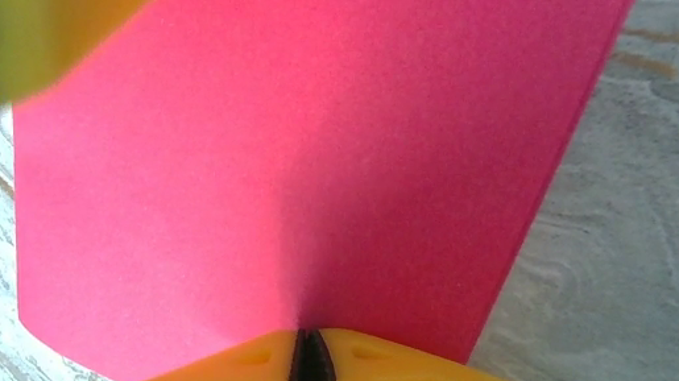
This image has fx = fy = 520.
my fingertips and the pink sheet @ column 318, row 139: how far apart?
approx. 4.1 centimeters
